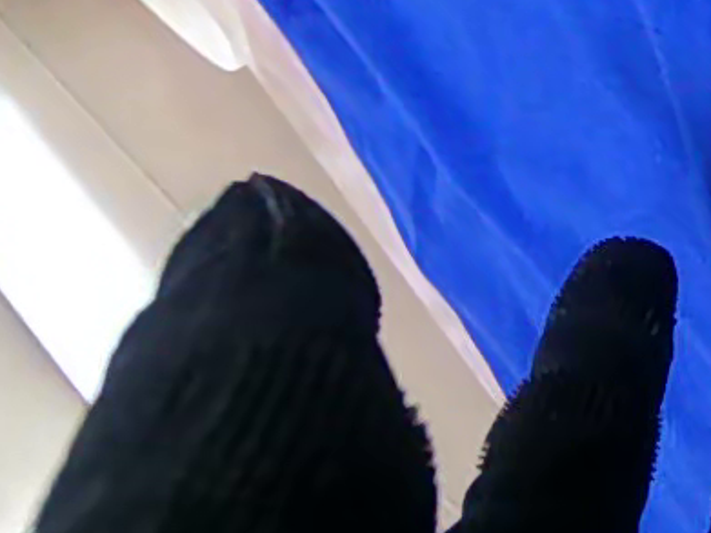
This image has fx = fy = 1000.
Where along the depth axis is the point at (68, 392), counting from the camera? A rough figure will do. 51 centimetres
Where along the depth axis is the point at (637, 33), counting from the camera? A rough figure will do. 20 centimetres
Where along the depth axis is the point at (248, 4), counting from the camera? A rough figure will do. 52 centimetres
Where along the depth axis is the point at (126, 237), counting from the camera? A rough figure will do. 53 centimetres
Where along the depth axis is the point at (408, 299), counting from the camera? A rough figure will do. 48 centimetres
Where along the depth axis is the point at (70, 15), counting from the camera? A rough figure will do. 61 centimetres
